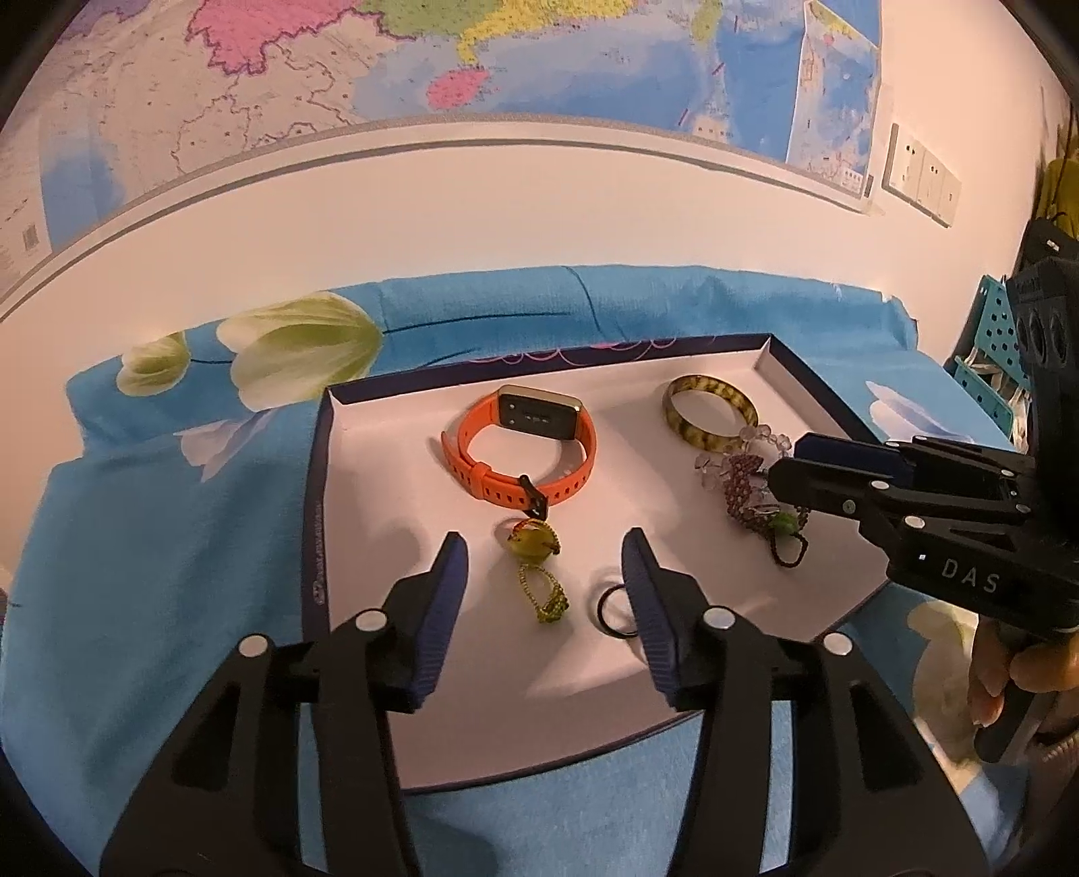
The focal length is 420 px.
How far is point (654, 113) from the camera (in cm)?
22.1
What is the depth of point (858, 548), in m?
0.17
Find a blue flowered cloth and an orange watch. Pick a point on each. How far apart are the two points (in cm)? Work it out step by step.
Blue flowered cloth: pixel (196, 446), depth ≈ 19.5 cm
Orange watch: pixel (522, 409), depth ≈ 21.0 cm
Difference in the image plane ≈ 21.0 cm
Depth difference = 21.0 - 19.5 = 1.5 cm
Total distance = √(difference in the image plane² + depth difference²) = √(21.0² + 1.5²) = 21.1 cm
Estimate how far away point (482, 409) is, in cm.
20.8
